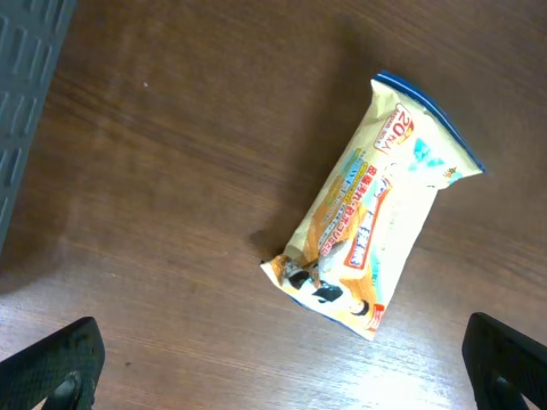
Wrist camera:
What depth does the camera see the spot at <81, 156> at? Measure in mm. Around 309 mm
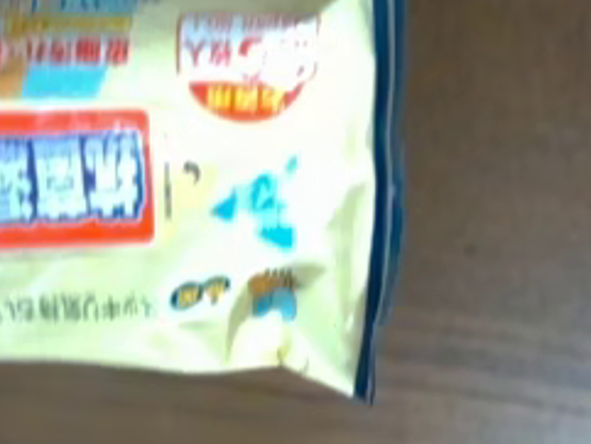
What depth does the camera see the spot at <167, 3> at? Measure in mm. Around 217 mm
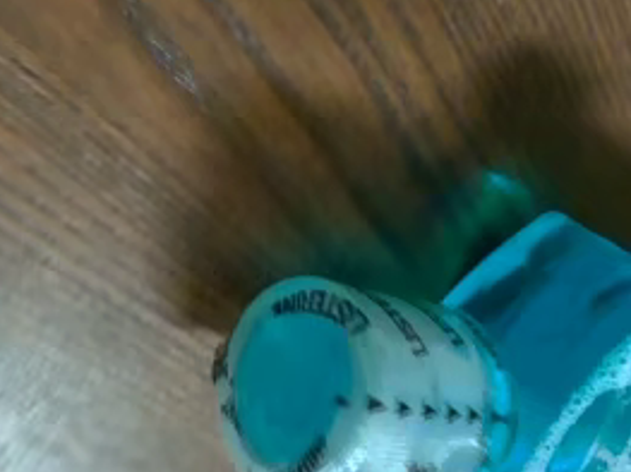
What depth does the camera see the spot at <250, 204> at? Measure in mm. Around 117 mm
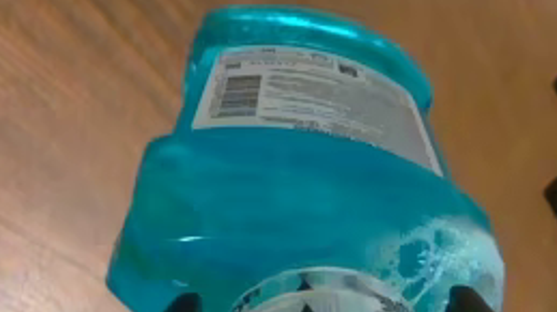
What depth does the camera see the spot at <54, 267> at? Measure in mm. Around 286 mm
